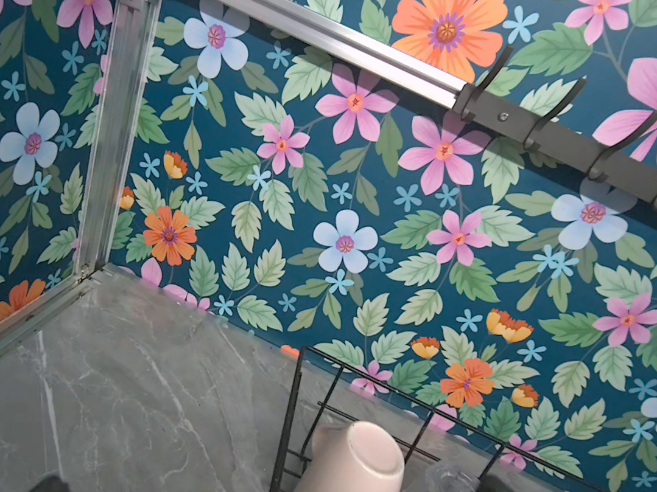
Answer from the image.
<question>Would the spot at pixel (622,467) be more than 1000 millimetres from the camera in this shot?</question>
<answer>No</answer>
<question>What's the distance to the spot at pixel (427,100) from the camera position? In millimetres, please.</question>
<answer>516 millimetres</answer>
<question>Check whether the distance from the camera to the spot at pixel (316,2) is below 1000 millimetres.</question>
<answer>Yes</answer>
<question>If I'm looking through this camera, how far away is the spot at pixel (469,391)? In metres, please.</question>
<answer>0.630 metres</answer>
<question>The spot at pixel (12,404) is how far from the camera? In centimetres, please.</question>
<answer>34.8 centimetres</answer>
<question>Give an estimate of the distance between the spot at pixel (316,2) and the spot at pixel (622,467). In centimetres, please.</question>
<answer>73.7 centimetres</answer>
